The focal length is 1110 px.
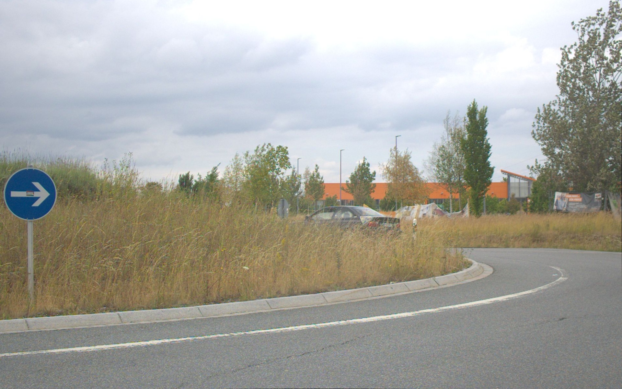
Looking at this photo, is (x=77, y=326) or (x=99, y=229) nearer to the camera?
(x=77, y=326)

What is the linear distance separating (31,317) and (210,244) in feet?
16.9

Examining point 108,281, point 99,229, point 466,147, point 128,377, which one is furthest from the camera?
point 466,147

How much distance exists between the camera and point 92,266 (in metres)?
14.6

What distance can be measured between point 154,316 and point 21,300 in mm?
1484

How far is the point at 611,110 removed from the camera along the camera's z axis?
5194cm

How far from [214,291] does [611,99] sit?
134ft

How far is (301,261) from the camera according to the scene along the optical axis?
15.3 m

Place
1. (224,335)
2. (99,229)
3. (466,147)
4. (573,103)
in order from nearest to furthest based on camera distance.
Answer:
1. (224,335)
2. (99,229)
3. (573,103)
4. (466,147)

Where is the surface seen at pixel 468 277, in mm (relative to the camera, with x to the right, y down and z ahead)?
(2472, 1336, 17219)

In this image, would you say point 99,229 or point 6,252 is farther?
point 99,229

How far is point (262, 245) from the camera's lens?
17306mm

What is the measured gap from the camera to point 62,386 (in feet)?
26.3

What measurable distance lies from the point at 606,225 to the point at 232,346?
32331 mm

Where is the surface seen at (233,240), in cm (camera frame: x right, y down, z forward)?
(-119, 78, 1745)

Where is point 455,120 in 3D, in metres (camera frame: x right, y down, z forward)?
(10.26, -4.86, 77.63)

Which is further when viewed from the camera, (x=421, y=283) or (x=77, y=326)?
(x=421, y=283)

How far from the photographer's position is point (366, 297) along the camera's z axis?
14194mm

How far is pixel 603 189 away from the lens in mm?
52599

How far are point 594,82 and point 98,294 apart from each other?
140 feet

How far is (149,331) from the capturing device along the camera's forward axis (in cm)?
1095

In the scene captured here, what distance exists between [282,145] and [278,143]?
303 mm

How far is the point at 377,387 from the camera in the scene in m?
8.02
